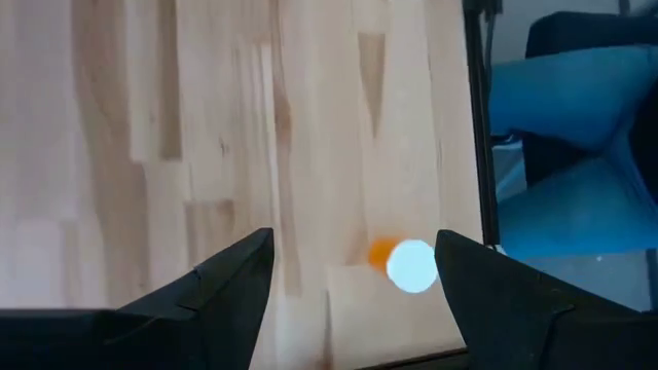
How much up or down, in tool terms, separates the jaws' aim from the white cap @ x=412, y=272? 4.8 inches down
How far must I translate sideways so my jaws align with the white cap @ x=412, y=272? 2.5 inches right
